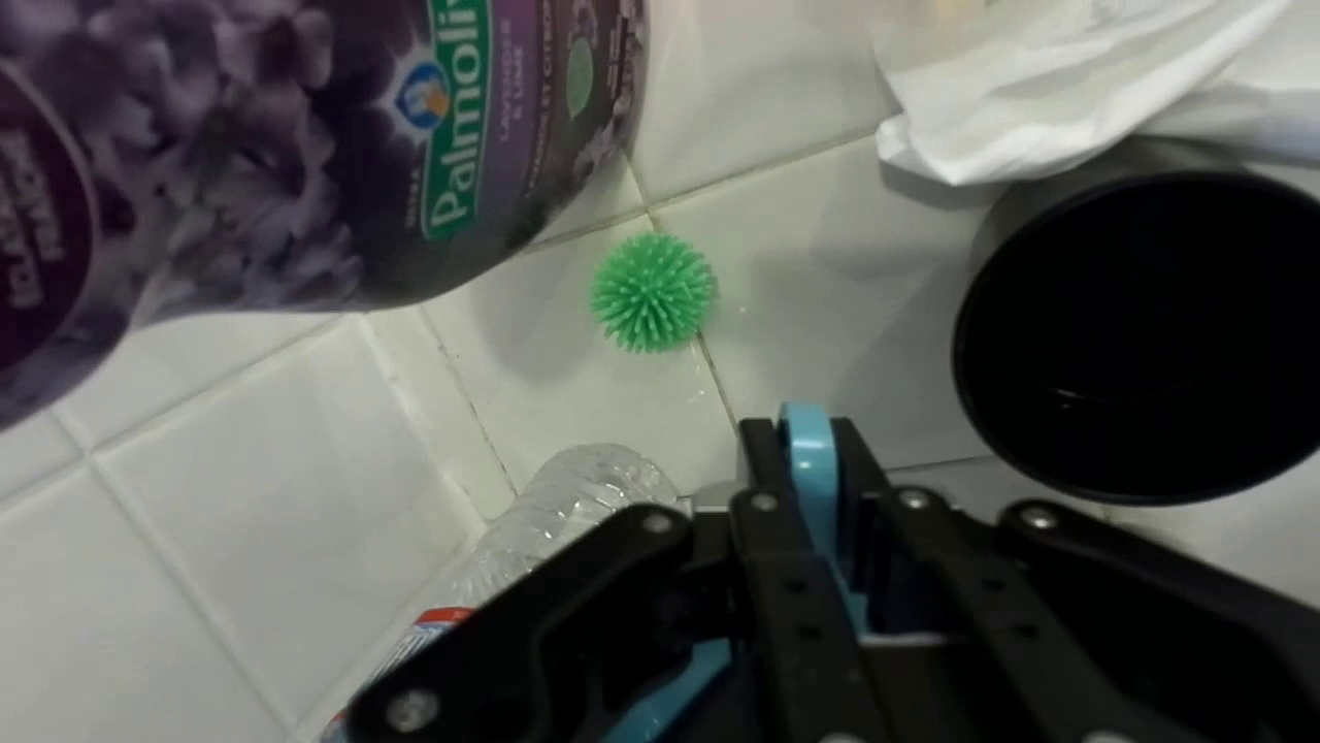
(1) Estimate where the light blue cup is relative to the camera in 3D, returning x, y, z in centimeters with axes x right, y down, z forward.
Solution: [2.9, 1.6, 15.0]
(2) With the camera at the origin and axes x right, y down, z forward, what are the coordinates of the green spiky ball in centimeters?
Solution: [-0.4, -2.7, 23.4]
